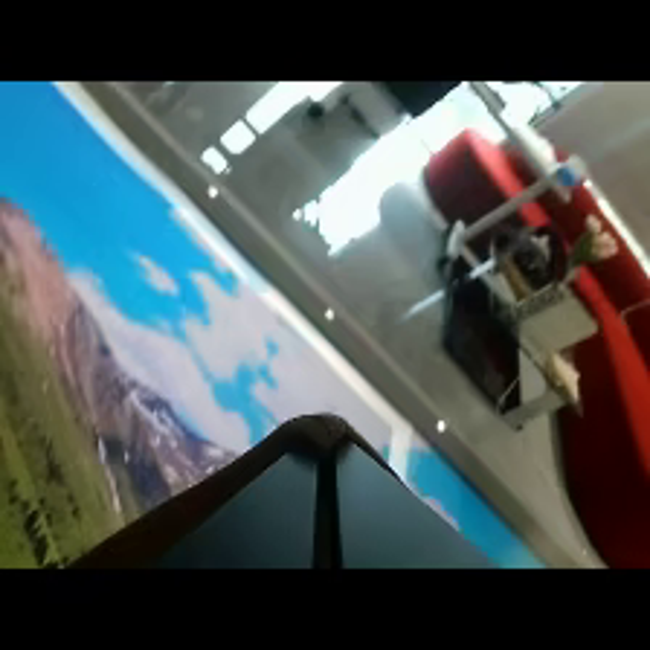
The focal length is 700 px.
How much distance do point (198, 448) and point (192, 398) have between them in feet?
0.189

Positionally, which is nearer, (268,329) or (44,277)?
(44,277)

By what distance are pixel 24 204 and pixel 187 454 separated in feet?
0.949

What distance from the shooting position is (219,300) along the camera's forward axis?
843 millimetres

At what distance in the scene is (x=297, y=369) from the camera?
35.07 inches

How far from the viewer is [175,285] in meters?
0.791

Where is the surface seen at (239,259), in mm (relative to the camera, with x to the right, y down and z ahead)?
(-87, -103, 933)

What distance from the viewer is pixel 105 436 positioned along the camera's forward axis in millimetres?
589

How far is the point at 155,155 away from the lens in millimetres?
915

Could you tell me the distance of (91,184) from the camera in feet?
2.556

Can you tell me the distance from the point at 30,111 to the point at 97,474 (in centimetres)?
43.7

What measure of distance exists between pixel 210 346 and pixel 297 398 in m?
0.139

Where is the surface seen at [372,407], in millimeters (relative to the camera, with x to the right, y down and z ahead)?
(97, 102, 989)

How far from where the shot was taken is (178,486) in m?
0.622

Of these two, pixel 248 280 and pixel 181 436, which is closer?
pixel 181 436

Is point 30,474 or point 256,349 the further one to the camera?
point 256,349

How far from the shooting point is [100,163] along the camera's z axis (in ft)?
2.667

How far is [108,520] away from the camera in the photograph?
1.786 feet

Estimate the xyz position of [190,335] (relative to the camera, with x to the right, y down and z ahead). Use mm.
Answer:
(-125, -1, 760)

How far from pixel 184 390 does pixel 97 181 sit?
0.272 meters

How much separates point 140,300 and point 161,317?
0.091 feet
